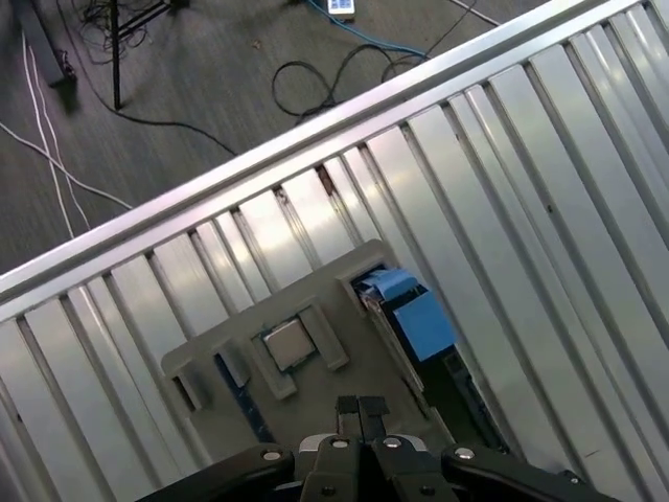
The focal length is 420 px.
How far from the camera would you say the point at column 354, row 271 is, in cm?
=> ~30.5 centimeters
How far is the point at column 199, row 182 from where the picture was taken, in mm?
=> ~348 millimeters
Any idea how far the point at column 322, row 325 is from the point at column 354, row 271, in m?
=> ~0.056 meters
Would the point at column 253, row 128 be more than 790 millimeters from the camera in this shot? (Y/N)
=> Y
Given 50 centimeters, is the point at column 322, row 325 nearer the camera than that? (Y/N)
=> Y
